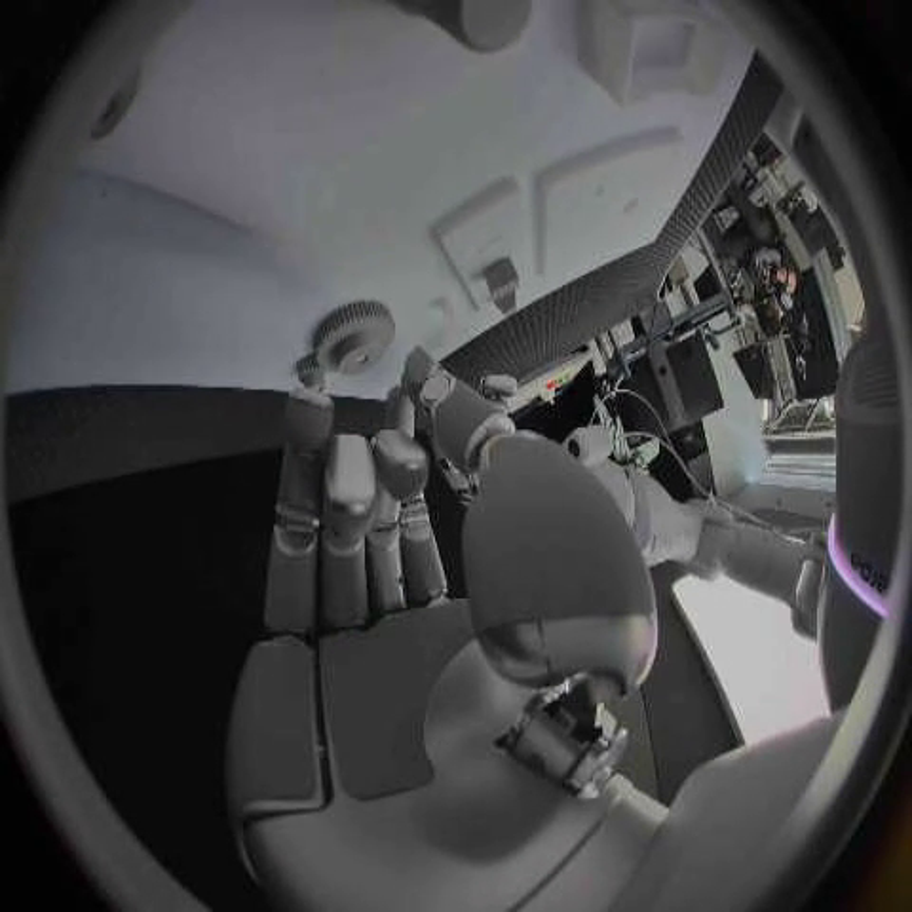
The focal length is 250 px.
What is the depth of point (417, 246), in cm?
12.7
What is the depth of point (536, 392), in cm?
169.3
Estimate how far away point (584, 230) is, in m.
0.158
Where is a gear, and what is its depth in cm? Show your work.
Pixel: (352, 337)
Edge pixels: (323, 368), (384, 306)
Size in pixels = √((384 − 323)² + (368 − 306)²) = 87 px
Physical size ≈ 5.6 cm
Distance = focal length × physical size ÷ size in pixels = 250 × 5.6 ÷ 87 = 16.1 cm
